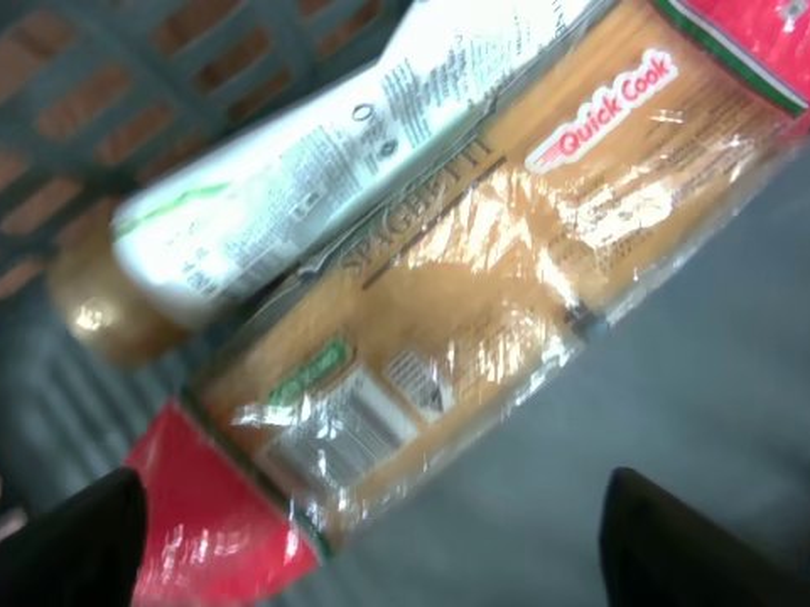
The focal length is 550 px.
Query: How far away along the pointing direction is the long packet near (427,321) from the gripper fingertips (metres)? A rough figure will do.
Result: Around 0.07 m.
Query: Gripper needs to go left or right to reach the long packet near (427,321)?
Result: Right.
